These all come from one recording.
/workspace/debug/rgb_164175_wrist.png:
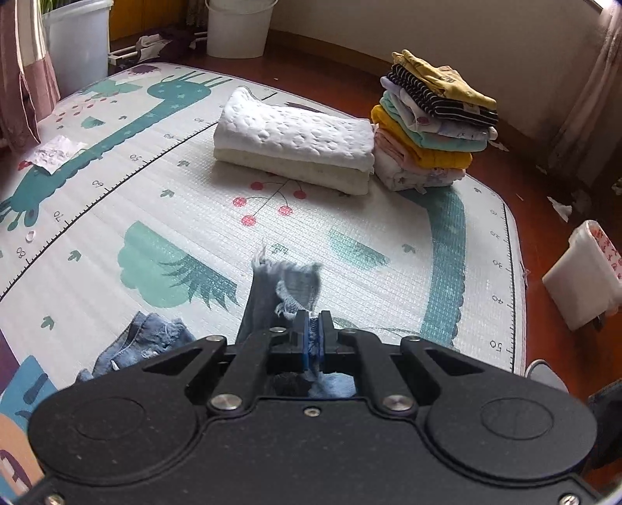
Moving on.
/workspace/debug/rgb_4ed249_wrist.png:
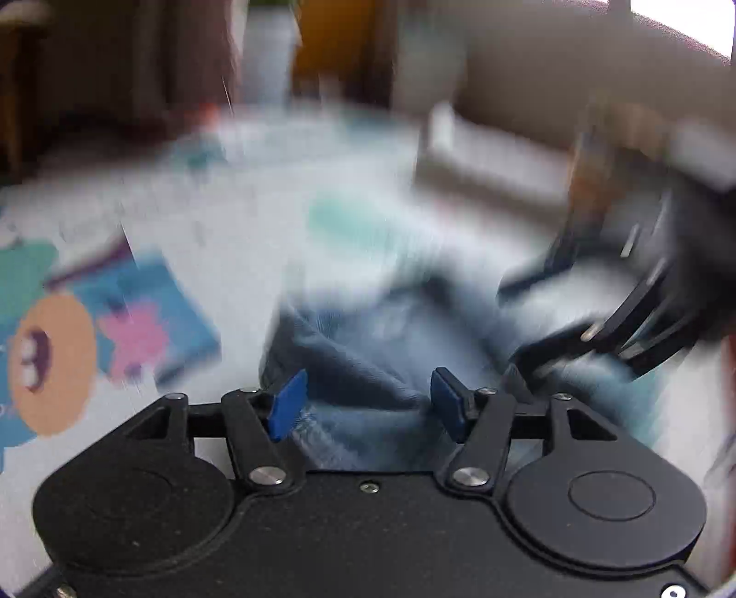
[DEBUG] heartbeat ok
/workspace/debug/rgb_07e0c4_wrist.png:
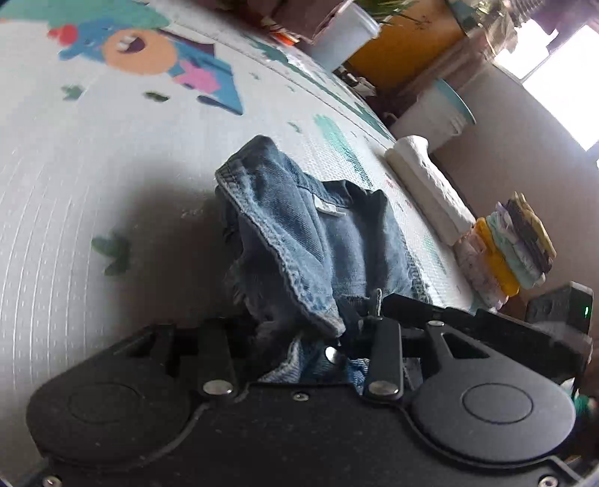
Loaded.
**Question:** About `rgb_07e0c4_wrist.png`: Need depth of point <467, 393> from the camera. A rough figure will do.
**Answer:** It's about 5 cm away.

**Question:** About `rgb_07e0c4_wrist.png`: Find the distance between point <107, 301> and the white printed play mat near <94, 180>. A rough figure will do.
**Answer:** They're about 8 cm apart.

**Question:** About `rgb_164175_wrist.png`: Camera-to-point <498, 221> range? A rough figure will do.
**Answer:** Somewhere near 62 cm.

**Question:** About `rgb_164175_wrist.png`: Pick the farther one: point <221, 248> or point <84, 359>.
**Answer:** It would be point <221, 248>.

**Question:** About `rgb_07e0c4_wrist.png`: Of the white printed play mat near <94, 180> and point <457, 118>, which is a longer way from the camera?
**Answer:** My answer is point <457, 118>.

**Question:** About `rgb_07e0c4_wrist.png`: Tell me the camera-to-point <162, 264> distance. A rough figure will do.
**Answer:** 14 cm from the camera.

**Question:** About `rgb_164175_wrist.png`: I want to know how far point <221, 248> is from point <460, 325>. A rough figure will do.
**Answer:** Around 38 cm, point to point.

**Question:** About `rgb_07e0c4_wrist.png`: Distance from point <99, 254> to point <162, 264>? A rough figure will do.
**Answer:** The distance is about 4 cm.

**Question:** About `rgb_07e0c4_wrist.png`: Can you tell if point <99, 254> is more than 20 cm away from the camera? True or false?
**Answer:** False

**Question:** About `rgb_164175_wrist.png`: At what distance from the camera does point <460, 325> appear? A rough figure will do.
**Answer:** Approximately 40 cm.

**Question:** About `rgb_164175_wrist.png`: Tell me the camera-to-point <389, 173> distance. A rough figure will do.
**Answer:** It's about 55 cm away.

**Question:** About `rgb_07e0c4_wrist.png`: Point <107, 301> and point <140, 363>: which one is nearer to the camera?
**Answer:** Looks like point <140, 363>.

